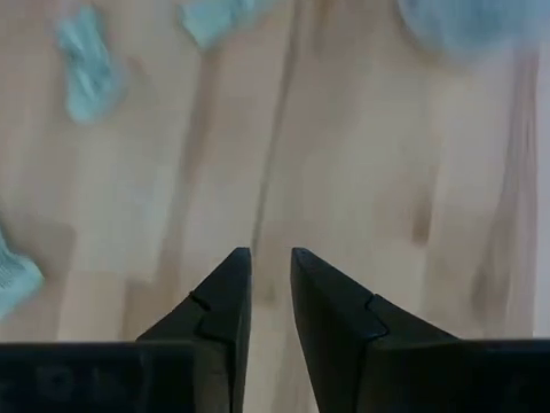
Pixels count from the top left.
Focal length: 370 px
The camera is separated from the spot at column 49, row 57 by 0.183 meters.
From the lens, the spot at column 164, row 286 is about 0.180 meters away.
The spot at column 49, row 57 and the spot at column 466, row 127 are 0.219 meters apart.
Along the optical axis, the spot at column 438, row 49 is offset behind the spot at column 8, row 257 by 0.030 meters.
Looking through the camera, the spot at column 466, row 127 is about 0.200 meters away.
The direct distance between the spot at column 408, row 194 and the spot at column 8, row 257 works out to 0.201 meters.
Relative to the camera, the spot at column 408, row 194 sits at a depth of 0.194 meters.
